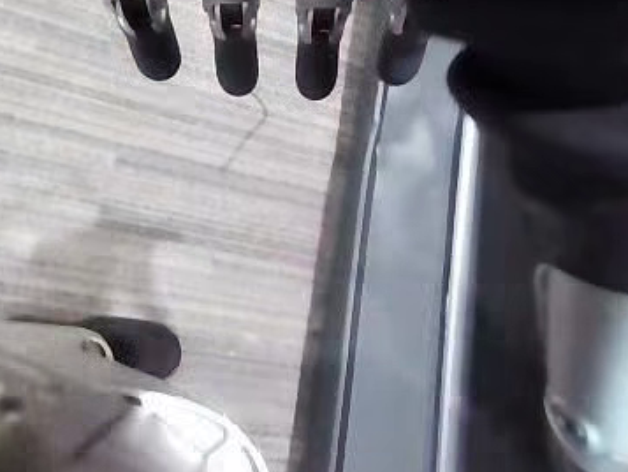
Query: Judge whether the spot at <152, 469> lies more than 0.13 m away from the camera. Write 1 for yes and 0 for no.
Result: 1
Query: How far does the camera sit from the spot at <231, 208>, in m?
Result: Approximately 0.604 m
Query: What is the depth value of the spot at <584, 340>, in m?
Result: Approximately 0.084 m
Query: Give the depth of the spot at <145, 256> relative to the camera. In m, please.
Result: Approximately 0.568 m
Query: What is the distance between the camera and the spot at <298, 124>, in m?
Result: Approximately 0.642 m
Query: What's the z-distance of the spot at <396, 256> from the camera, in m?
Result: Approximately 0.522 m
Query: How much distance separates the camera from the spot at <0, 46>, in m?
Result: Approximately 0.542 m
